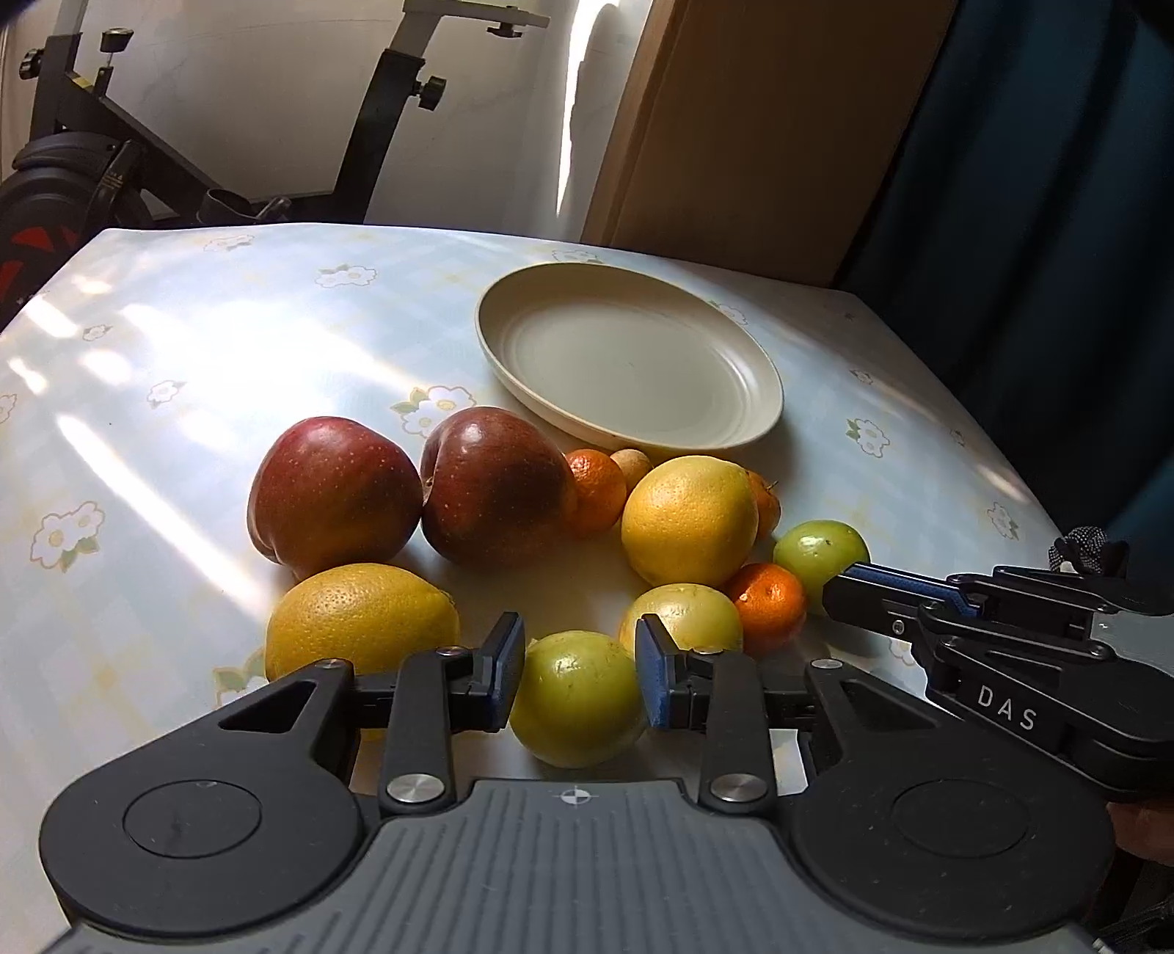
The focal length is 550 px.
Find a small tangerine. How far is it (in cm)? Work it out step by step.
Position in the image: (591, 486)
Edge pixels: (596, 450), (596, 533)
Apparent size = 533 - 450 = 83 px
Actual size ~ 3.6 cm
Distance = focal length * actual size / apparent size = 550 * 3.6 / 83 = 23.9 cm
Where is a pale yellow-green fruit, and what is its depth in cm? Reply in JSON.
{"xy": [683, 611], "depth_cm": 18.7}
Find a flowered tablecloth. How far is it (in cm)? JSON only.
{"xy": [183, 351], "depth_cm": 26.6}
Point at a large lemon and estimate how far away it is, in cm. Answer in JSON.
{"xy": [359, 621], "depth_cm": 14.7}
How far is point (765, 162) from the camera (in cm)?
47.2
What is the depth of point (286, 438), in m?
0.179
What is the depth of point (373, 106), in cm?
58.1
